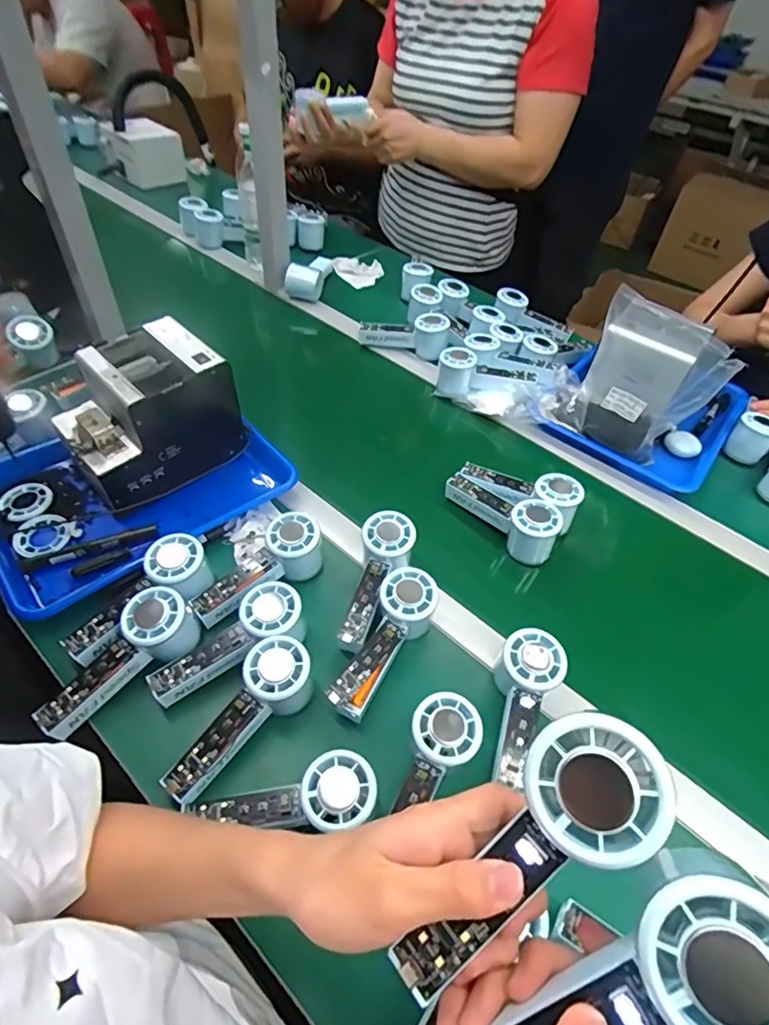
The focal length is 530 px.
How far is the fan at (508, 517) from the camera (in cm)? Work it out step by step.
Edge pixels: (460, 469), (552, 551)
Actual span ≈ 15.1 cm
Apparent span = √((552 − 460)² + (551 − 469)²) = 123 px
Depth = focal length × actual span ÷ apparent span = 530 × 15.1 ÷ 123 = 65.1 cm
